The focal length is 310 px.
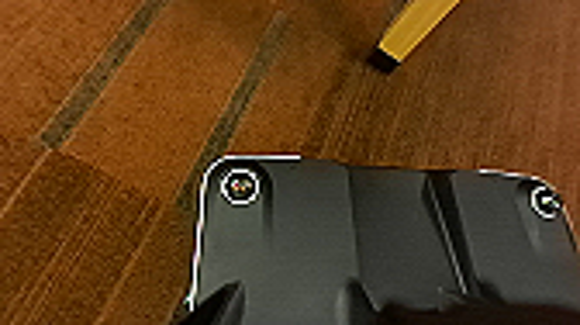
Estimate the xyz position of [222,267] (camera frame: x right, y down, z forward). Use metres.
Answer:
(-0.090, 0.142, 0.422)

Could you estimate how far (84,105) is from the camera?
713 mm

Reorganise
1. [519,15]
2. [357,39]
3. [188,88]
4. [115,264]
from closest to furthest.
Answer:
[115,264], [188,88], [357,39], [519,15]

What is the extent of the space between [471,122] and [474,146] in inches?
3.34

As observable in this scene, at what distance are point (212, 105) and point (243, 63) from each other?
0.153m

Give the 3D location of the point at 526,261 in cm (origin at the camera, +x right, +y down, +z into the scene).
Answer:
(39.0, 16.2, 51.7)

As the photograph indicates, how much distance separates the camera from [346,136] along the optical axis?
870 millimetres

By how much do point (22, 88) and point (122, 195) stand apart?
32.9 cm

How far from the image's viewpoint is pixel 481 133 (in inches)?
39.64

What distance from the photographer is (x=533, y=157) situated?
1.029m

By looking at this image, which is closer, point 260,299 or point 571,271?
point 260,299

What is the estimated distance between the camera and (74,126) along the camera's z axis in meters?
0.696

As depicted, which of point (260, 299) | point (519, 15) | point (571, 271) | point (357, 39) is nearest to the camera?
point (260, 299)

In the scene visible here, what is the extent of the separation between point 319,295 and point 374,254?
125mm

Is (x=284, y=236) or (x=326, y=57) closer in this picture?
(x=284, y=236)

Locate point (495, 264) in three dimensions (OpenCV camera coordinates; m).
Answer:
(0.330, 0.164, 0.504)

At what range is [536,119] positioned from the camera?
109.8cm

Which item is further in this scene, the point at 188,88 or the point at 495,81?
the point at 495,81

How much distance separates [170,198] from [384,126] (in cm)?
61.5

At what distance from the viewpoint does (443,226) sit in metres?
0.542

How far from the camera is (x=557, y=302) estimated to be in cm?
49.4

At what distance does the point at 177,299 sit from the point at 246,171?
365mm

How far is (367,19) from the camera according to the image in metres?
1.033
